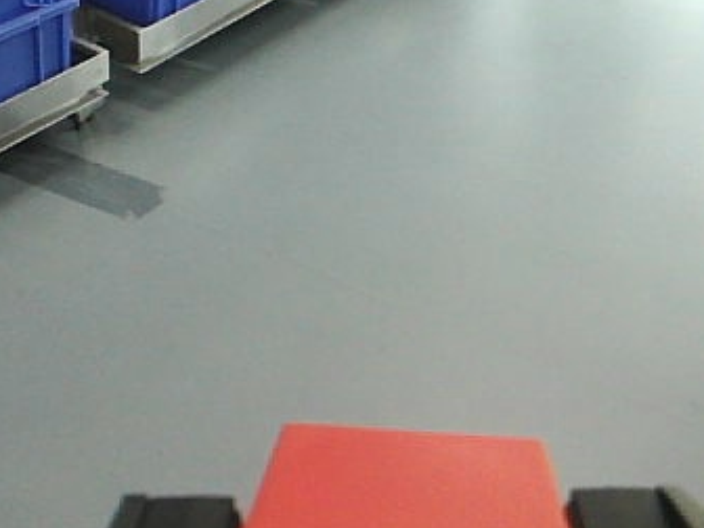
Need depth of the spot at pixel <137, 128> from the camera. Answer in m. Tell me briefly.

Maybe 2.34 metres.

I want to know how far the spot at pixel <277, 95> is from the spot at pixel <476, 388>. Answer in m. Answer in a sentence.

It comes to 1.11 metres.

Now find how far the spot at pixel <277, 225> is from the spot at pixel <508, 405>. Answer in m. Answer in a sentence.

I'd say 0.64 metres.

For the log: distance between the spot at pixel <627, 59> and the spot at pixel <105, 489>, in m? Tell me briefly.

Roughly 1.78 metres.

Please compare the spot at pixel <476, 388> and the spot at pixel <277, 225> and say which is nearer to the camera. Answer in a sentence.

That's the spot at pixel <476, 388>.

